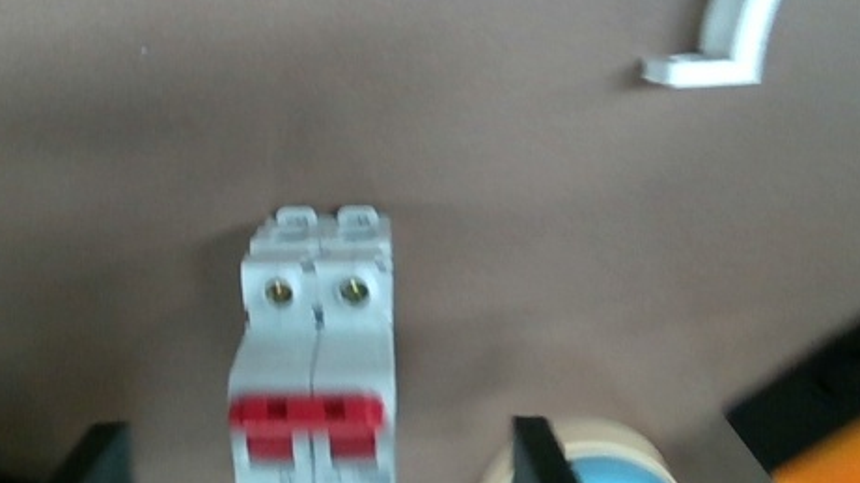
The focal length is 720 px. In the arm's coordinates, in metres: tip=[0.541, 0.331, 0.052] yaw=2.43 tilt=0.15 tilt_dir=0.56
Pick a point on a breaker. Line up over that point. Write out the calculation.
Breaker: pixel (314, 377)
Spot straight below the gripper: (320, 439)
Error right in the picture ≈ 0.000 m
Error up in the picture ≈ 0.018 m
Picture right, in the arm's axes = (cos(yaw), sin(yaw)) = (cos(2.43), sin(2.43)) = (-0.757, 0.653)
Picture up, in the arm's axes = (-sin(yaw), cos(yaw)) = (-0.653, -0.757)
Move = error right × picture right + error up × picture up = 0.000 × (-0.757, 0.653) + 0.018 × (-0.653, -0.757) = (-0.012, -0.014) m
Target = tip + move = (0.541, 0.331) + (-0.012, -0.014) = (0.529, 0.317) m
Distance to move = √((-0.012)² + (-0.014)²) = 0.018 m
Lined up before the move (within 0.02 m)? 0.018 < 0.02, so yes
